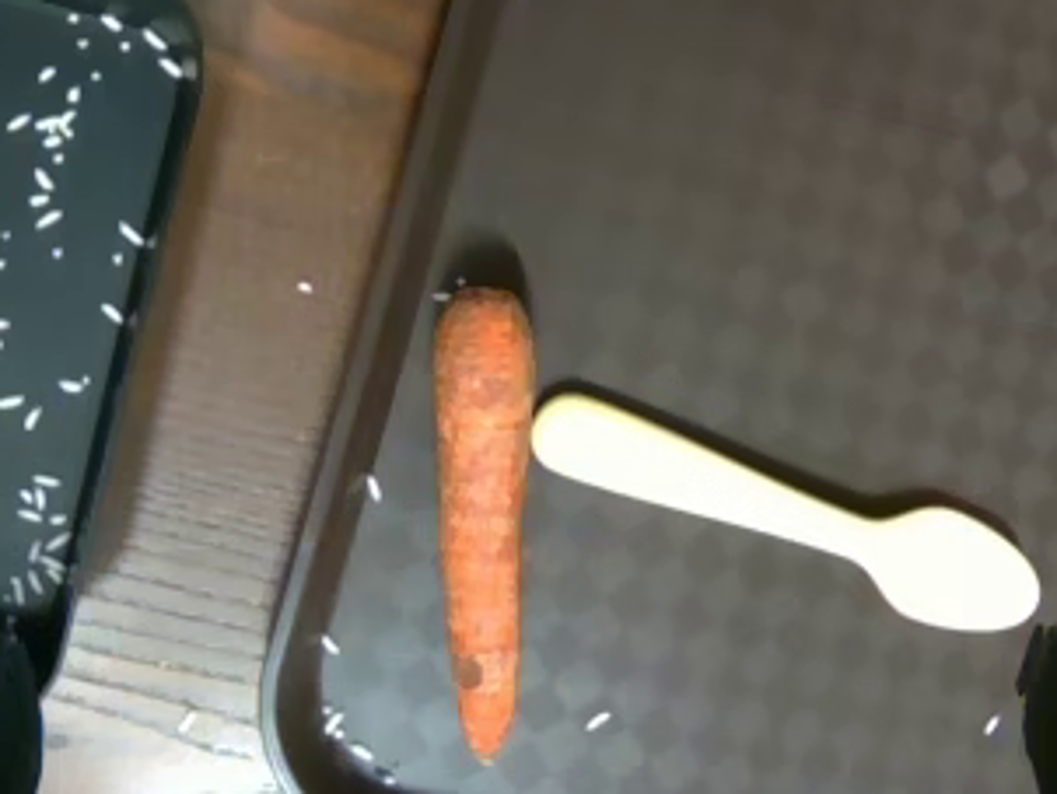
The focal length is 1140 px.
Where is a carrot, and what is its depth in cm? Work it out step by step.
Location: (488, 369)
Edge pixels: (484, 292), (484, 760)
Span in the image = 760 − 292 = 468 px
Actual span ≈ 12.9 cm
Depth = focal length × actual span / span in the image = 1140 × 12.9 / 468 = 31.4 cm
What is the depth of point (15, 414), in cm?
29.3
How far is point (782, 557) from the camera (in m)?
0.335
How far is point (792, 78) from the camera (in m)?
0.332
